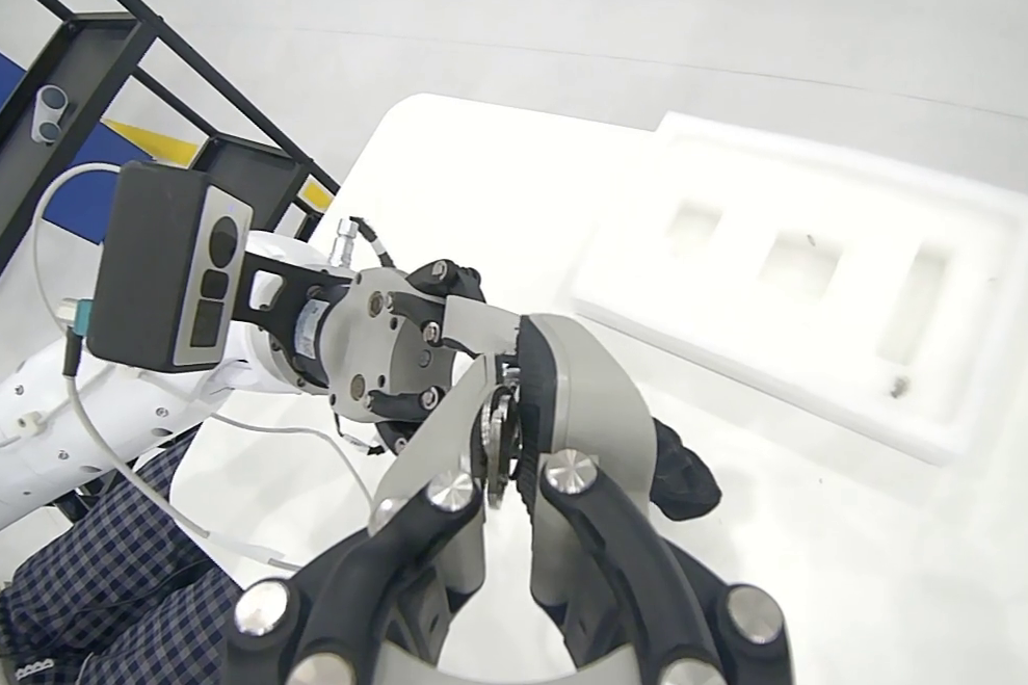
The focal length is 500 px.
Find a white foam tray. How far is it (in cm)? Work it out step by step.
Location: (625, 281)
Opposite edges: (623, 180), (1004, 339)
Span in the image = sqrt((1004 - 623)^2 + (339 - 180)^2) = 413 px
Physical span: about 33.2 cm
Distance from the camera = focal length * physical span / span in the image = 500 * 33.2 / 413 = 40.2 cm
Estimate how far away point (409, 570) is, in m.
0.076
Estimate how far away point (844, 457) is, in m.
0.365
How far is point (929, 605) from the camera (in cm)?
32.2
